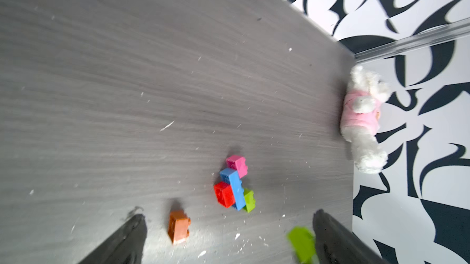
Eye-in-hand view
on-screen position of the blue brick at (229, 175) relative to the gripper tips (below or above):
Above.
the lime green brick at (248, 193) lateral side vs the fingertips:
Right.
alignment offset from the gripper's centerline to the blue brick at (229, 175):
Right: 5 millimetres and down: 118 millimetres.
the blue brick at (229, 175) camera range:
300 millimetres.
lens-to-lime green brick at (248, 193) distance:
321 millimetres.
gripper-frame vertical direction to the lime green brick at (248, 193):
Down.
